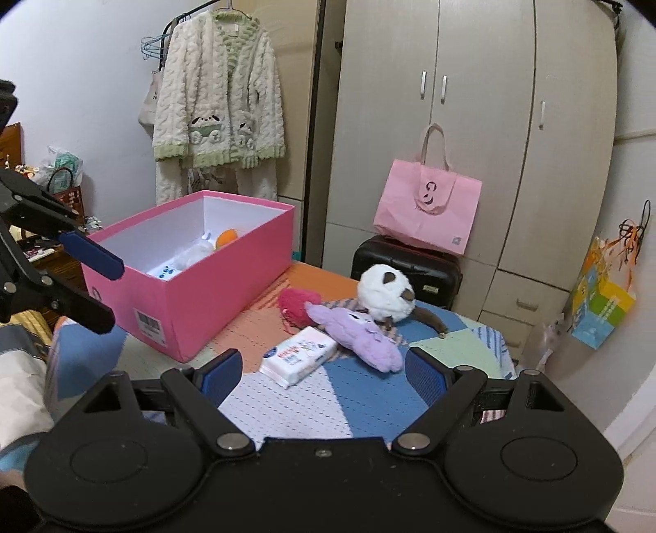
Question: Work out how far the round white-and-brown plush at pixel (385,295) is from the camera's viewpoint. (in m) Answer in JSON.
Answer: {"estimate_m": 0.393}

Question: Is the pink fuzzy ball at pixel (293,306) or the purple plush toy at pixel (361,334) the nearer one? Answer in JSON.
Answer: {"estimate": "purple plush toy"}

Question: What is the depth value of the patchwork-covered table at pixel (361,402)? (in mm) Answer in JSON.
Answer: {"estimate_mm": 300}

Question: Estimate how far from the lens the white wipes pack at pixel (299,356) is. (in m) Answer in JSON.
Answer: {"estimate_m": 0.324}

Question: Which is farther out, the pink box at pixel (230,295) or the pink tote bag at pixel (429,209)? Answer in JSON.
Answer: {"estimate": "pink tote bag"}

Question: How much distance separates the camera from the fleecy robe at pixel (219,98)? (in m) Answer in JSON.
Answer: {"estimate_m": 0.916}

